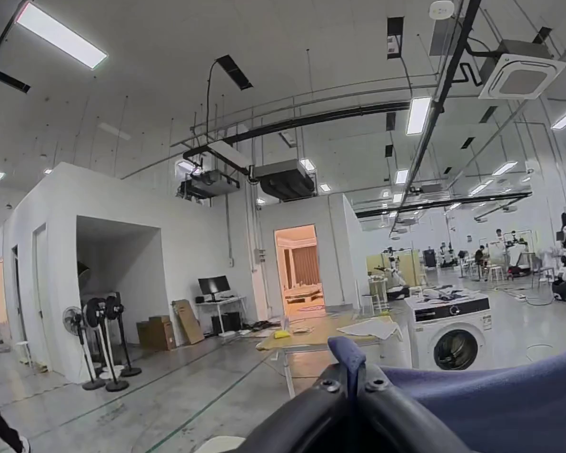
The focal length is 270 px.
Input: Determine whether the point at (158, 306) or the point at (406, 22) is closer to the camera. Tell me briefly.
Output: It looks like the point at (406, 22) is nearer.
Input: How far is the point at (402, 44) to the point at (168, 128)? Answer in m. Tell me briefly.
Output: Around 6.10 m, point to point.
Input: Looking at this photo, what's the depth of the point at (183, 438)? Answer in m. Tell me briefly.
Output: Maybe 1.66 m.
